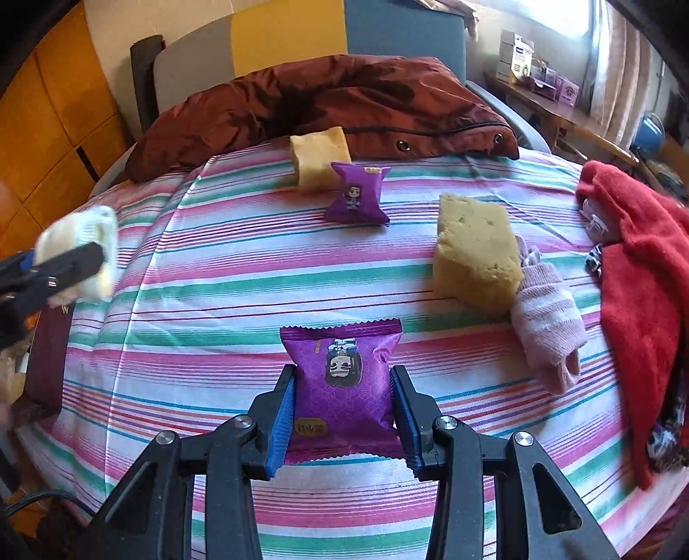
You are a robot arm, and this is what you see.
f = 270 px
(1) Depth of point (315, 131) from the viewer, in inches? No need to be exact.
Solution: It's 11 inches away.
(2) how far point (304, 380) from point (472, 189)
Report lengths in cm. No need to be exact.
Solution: Approximately 26 centimeters.
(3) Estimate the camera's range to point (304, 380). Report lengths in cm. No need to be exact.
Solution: Approximately 10 centimeters.
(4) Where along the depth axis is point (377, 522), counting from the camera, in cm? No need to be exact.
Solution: Roughly 10 centimeters.
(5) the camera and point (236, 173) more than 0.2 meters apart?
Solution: Yes
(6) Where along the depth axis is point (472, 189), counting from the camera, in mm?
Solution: It's 241 millimeters away.
